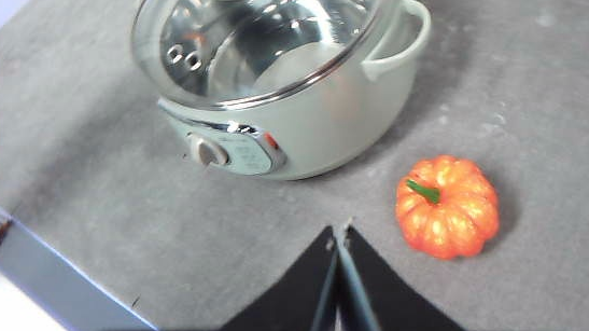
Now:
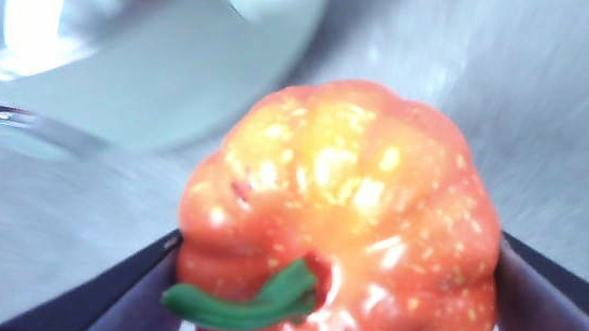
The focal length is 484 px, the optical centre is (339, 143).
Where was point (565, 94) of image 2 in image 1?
[574, 131]
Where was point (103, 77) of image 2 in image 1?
[303, 109]
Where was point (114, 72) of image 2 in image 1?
[308, 106]
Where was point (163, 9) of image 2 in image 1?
[335, 72]
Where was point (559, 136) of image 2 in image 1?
[574, 157]
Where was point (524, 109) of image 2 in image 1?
[548, 143]
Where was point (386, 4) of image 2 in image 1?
[449, 92]
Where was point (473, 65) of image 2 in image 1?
[509, 120]
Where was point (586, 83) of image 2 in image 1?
[587, 124]
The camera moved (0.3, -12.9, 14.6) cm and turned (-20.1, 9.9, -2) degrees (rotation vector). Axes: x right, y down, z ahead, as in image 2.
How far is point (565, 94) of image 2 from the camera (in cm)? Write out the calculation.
In image 1: (574, 131)
Lens distortion: small
Without the rotation = (574, 131) rotated by (20.1, -9.9, 2) degrees = (492, -34)
Disparity in y = -34 − 94 = -128 px
Pixels from centre = -34 − 143 = -177 px
Depth = (focal length × move down − pixels from centre × move ahead) / disparity = (484 × (-12.9) − (-177) × 14.6) / (-128) = (-6243.6 − (-2584.2)) / (-128) = -3659.4 / (-128) = 28.6 cm
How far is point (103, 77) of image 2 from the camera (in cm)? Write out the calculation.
In image 1: (303, 109)
Lens distortion: small
Without the rotation = (303, 109) rotated by (20.1, -9.9, 2) degrees = (213, -81)
Disparity in y = -81 − 77 = -158 px
Pixels from centre = -81 − 143 = -224 px
Depth = (focal length × move down − pixels from centre × move ahead) / disparity = (484 × (-12.9) − (-224) × 14.6) / (-158) = (-6243.6 − (-3270.4)) / (-158) = -2973.2 / (-158) = 18.8 cm
